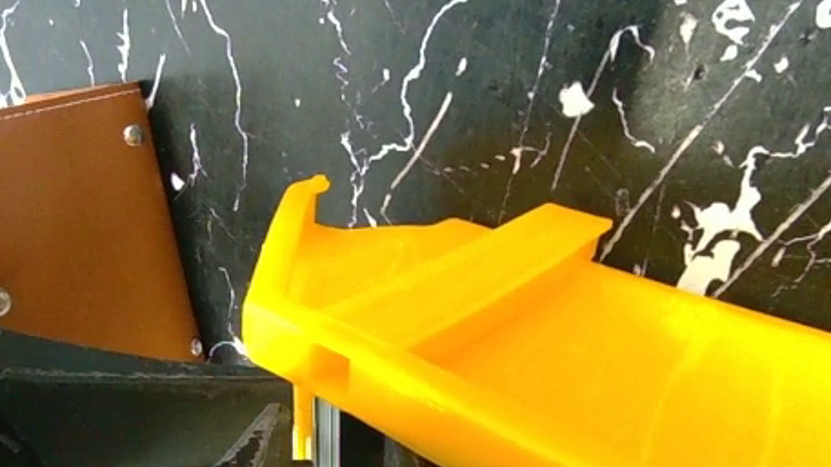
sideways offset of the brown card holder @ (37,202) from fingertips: Left by 9.1 cm.
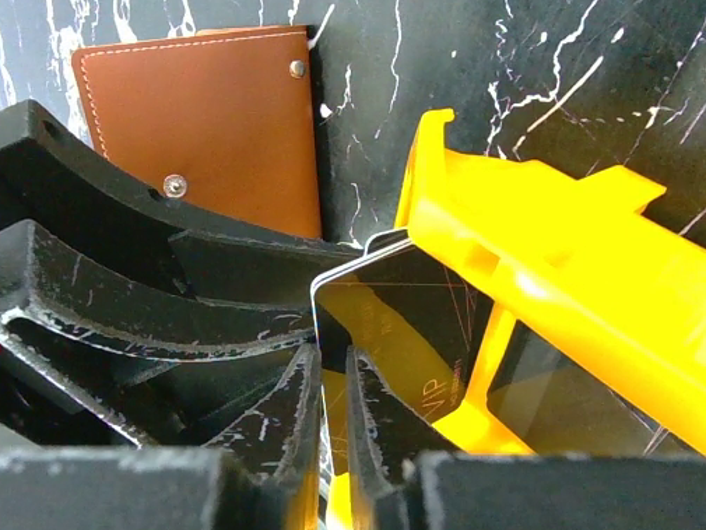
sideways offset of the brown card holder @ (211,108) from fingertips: Left by 4.8 cm.
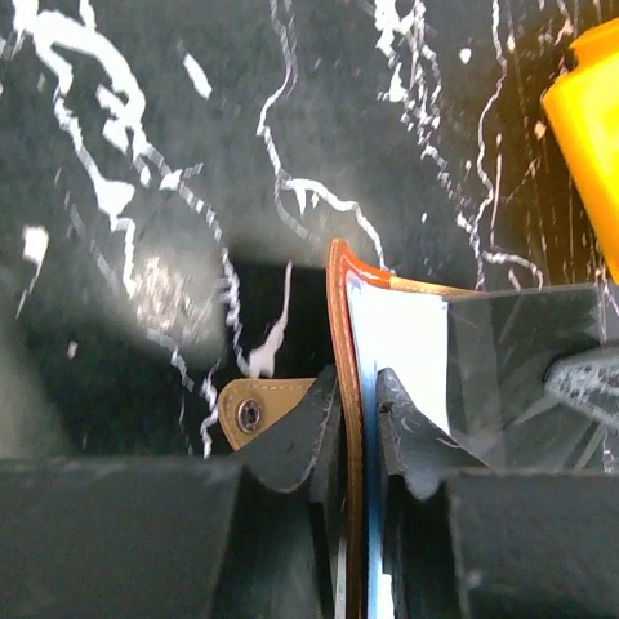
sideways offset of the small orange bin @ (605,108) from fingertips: Right by 8.5 cm.
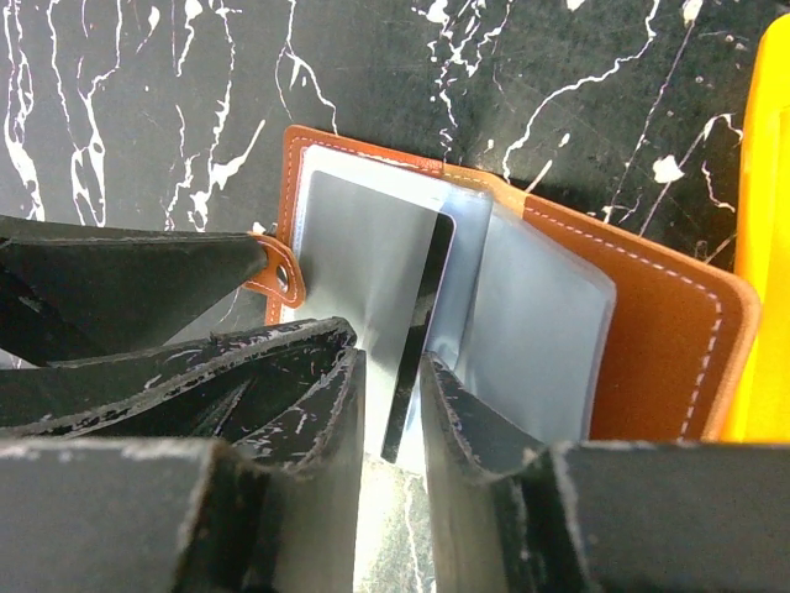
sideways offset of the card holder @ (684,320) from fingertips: Right by 5.6 cm.
